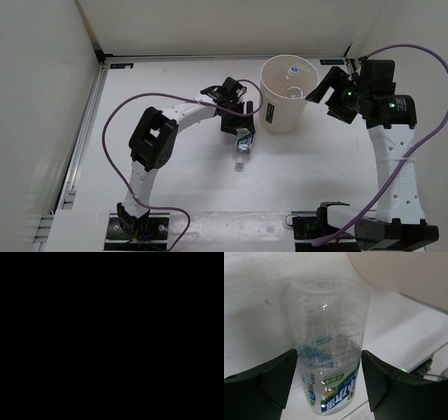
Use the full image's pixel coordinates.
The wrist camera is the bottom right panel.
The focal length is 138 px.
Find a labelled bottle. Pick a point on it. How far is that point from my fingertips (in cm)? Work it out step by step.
Where the fingertips would meet: pixel (328, 352), depth ≈ 14.9 cm
Labelled bottle: pixel (329, 357), depth ≈ 12.8 cm
Ahead = object depth − fingertip depth = 12.8 − 14.9 = -2.1 cm
Right of the fingertips ≈ 0.2 cm
Down from the fingertips ≈ 0.2 cm
Straight-line distance = √(ahead² + right² + down²) = √((-2.1)² + 0.2² + 0.2²) = 2.1 cm
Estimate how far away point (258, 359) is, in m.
0.156
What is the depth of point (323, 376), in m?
0.130
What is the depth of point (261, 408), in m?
0.080
